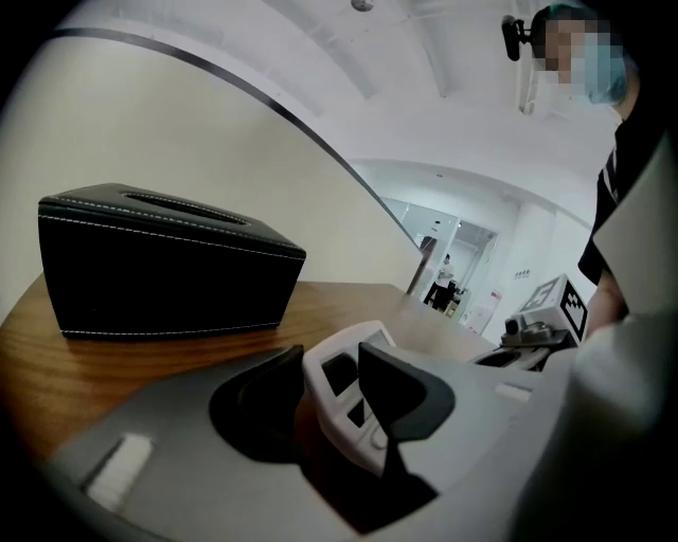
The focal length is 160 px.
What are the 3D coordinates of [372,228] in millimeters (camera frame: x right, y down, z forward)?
(105, -122, 458)

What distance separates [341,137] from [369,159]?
97.1cm

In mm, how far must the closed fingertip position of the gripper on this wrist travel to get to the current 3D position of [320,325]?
115

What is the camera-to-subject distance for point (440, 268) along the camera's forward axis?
3270 millimetres

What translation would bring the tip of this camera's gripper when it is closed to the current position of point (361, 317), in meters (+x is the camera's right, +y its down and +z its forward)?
(0.040, 0.040, 0.190)

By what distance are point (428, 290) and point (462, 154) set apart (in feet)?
9.115

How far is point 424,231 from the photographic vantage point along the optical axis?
3.461 meters

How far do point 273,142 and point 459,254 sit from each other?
4600 millimetres

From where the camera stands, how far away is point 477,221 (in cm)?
274.1

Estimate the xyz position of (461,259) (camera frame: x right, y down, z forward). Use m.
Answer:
(3.151, -0.235, 3.453)

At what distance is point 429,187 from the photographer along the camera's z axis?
296.6 centimetres

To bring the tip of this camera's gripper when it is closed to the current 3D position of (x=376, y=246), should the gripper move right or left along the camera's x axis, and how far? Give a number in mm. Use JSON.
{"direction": "right", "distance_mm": 126}

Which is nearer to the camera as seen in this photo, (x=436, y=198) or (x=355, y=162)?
(x=355, y=162)

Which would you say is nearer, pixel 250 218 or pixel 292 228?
pixel 250 218

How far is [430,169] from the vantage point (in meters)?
1.823

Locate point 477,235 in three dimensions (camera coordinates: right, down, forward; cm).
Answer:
(335.5, -80.5, 306.3)

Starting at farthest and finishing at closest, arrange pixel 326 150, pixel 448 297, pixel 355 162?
pixel 448 297
pixel 355 162
pixel 326 150

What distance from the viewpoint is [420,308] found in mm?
566

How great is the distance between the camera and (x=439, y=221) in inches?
128.08

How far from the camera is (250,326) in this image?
5.65 inches

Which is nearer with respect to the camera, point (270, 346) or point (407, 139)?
point (270, 346)

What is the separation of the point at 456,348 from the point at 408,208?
4.089 metres

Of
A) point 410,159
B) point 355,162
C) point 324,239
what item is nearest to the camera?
point 324,239

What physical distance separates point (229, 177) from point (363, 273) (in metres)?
0.465

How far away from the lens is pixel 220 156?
0.147 m

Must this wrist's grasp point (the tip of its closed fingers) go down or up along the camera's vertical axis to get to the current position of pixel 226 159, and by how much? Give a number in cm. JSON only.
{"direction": "up", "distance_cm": 19.2}

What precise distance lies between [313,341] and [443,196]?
3.920 meters
